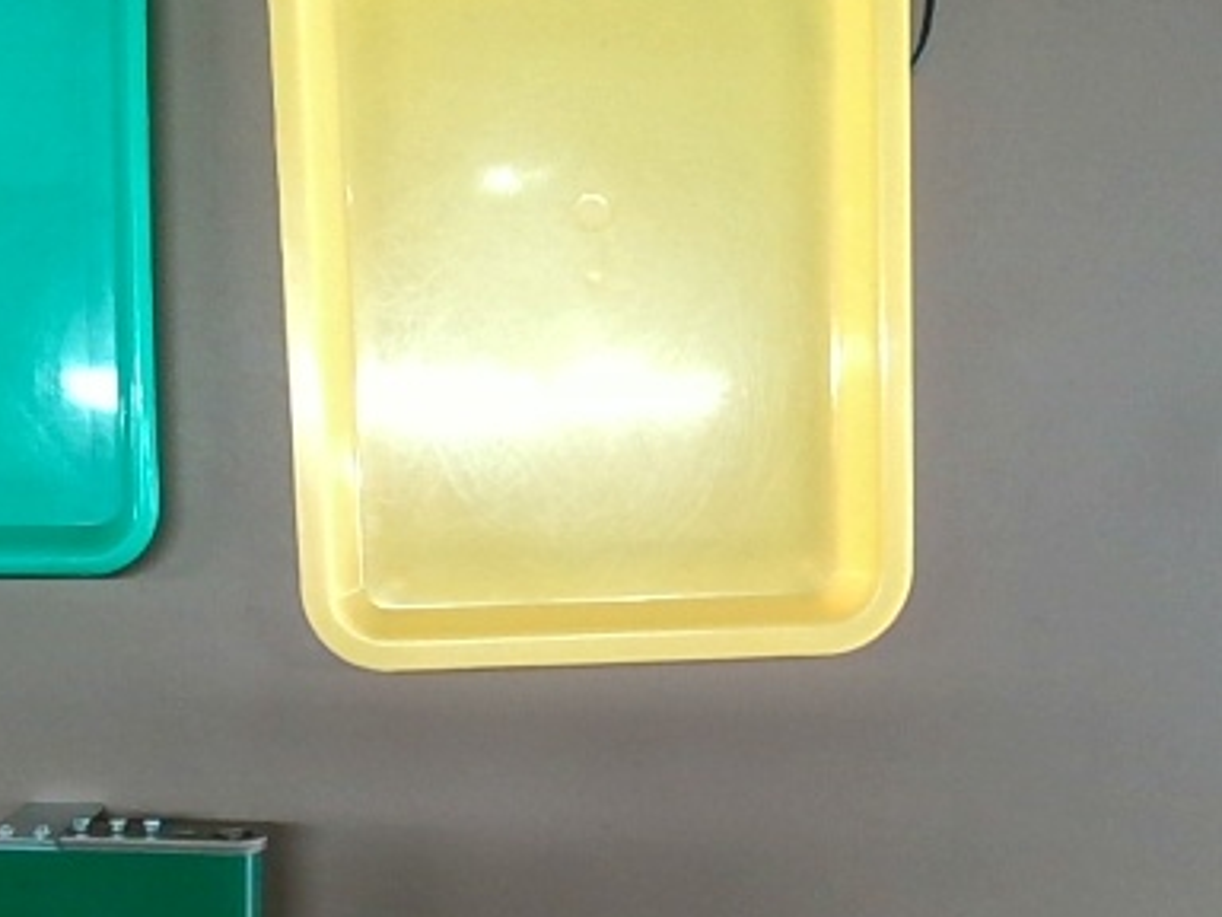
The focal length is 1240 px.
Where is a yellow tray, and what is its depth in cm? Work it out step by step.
Pixel: (590, 116)
Opposite edges: (287, 272), (908, 272)
Size in pixels = 908 - 287 = 621 px
Real size ≈ 26.3 cm
Depth = focal length * real size / size in pixels = 1240 * 26.3 / 621 = 52.5 cm
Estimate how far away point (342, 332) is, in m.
0.537
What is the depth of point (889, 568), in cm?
53.3
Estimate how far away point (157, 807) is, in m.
0.563
